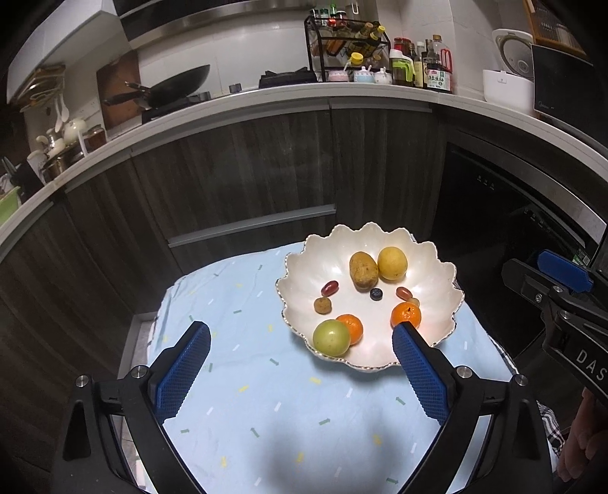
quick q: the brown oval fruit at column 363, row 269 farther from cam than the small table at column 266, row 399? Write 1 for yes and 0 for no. 1
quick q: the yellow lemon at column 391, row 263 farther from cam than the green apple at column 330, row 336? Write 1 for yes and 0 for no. 1
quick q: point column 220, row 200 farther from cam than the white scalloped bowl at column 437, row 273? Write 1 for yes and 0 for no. 1
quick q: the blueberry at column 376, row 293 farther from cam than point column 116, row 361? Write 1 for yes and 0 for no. 0
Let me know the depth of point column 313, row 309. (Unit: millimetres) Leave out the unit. 367
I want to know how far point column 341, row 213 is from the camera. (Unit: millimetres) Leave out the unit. 767
